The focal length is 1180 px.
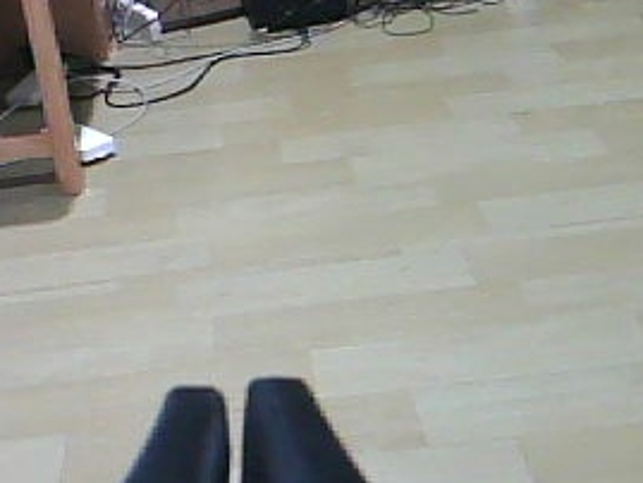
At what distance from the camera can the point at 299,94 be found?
2.639 meters

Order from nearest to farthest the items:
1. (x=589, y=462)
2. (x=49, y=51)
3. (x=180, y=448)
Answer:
(x=180, y=448) < (x=589, y=462) < (x=49, y=51)

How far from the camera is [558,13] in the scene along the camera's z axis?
297.6cm

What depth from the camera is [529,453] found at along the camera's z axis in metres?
1.525

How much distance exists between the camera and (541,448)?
5.031 ft

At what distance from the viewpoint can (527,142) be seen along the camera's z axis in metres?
2.329

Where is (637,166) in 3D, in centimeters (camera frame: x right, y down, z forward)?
(57.1, -13.8, 219.8)

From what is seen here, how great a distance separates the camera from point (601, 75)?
2.586 m

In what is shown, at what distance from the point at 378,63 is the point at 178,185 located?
2.353 feet

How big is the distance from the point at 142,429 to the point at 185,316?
0.304m

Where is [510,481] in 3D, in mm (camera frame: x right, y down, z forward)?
(227, 291, 1482)

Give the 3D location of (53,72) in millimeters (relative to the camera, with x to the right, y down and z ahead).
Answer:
(-496, -312, 2149)

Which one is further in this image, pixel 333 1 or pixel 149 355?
pixel 333 1

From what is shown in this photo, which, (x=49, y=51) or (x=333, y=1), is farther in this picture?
(x=333, y=1)

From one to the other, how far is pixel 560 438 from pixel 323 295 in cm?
47.9

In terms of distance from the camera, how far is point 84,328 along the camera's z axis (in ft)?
6.048

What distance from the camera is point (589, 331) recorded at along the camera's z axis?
1754 millimetres

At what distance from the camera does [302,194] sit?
2200 millimetres

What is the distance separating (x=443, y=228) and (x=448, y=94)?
0.605 meters

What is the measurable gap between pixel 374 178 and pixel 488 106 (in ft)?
1.270

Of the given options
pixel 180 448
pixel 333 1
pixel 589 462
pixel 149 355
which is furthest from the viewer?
pixel 333 1

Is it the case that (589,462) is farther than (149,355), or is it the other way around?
(149,355)

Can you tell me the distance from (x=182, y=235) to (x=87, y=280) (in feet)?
0.665
